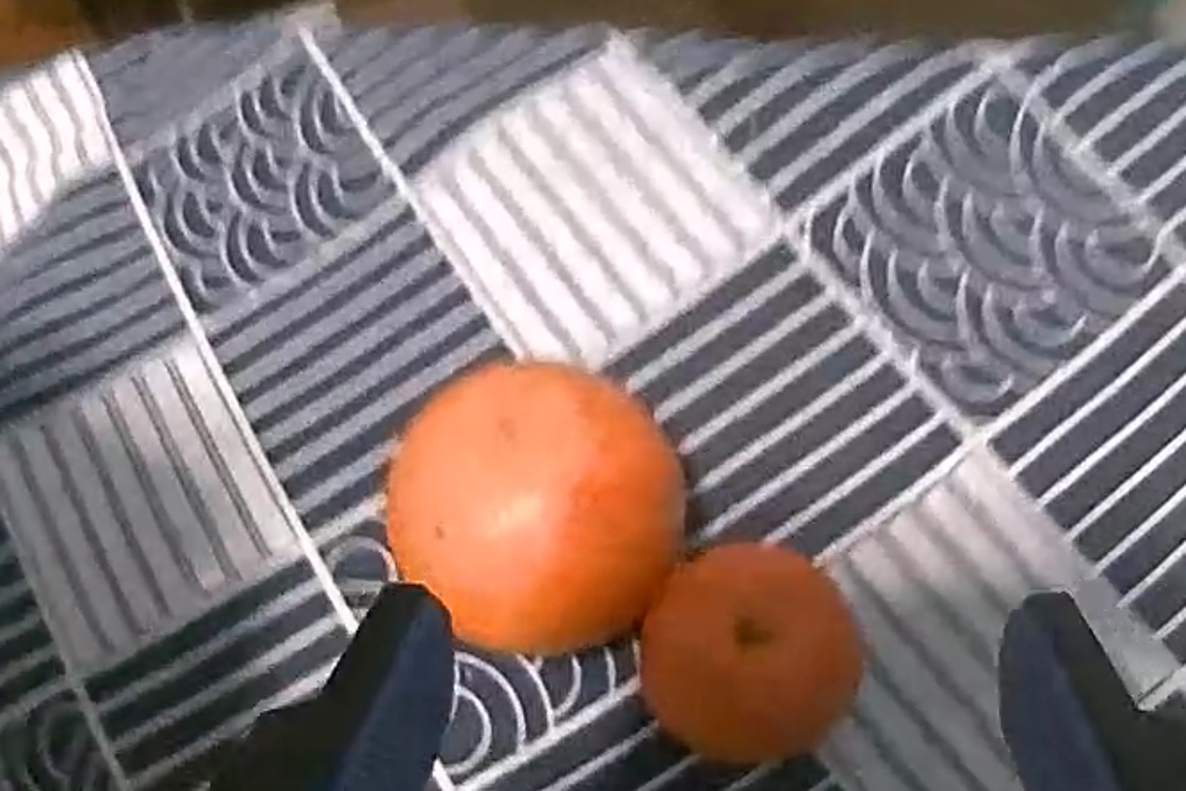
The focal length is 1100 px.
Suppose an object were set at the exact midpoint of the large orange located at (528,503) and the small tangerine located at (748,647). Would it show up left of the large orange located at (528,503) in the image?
no
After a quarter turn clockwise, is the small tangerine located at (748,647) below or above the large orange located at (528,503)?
below
